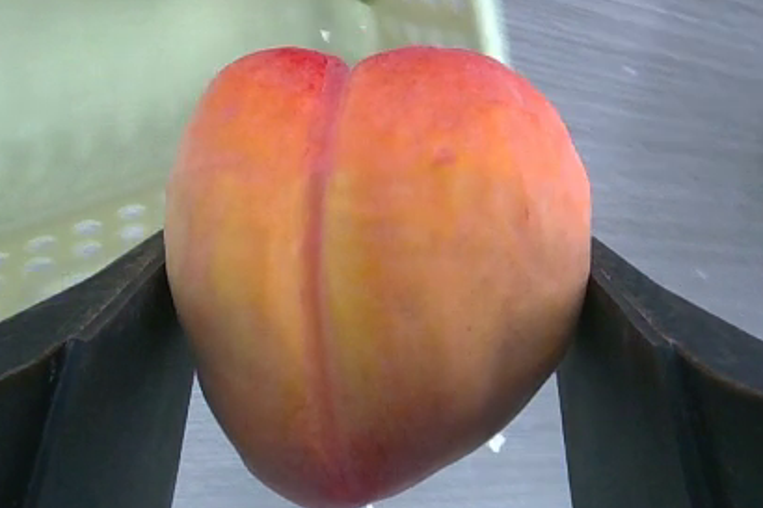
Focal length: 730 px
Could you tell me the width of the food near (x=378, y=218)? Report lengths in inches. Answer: 2.4 in.
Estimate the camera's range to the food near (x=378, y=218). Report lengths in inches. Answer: 3.8 in.
